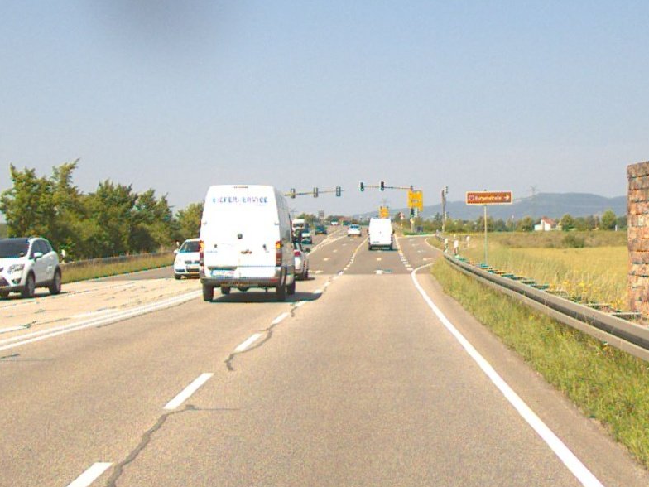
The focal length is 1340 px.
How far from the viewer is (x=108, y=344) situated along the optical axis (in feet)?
63.4

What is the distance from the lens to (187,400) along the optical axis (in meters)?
12.7

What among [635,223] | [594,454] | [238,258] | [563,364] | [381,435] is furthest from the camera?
[238,258]

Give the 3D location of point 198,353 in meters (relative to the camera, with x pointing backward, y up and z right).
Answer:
(-17.77, -1.37, -1.66)

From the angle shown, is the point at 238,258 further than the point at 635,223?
Yes

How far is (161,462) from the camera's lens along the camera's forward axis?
9163 millimetres

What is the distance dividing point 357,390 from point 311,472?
15.1ft

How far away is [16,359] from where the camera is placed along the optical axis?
1708 centimetres

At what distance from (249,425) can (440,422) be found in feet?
5.18

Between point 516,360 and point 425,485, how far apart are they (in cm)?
852

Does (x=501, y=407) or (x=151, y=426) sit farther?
(x=501, y=407)

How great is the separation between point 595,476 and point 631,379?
10.5ft

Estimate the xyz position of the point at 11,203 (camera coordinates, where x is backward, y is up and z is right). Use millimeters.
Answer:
(-71307, 2027, -16439)

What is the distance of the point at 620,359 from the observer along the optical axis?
44.0ft

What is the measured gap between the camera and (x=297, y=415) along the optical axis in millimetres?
11605

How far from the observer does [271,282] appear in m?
30.5

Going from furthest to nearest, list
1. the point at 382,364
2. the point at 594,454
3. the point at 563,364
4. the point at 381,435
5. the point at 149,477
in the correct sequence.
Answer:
the point at 382,364
the point at 563,364
the point at 381,435
the point at 594,454
the point at 149,477

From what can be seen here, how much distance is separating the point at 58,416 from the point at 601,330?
5.75 meters

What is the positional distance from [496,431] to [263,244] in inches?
789

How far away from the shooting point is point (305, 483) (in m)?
8.30

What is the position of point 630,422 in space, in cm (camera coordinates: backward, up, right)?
(-1015, -131, 234)

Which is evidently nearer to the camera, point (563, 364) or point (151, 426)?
point (151, 426)

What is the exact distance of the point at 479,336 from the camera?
67.9ft
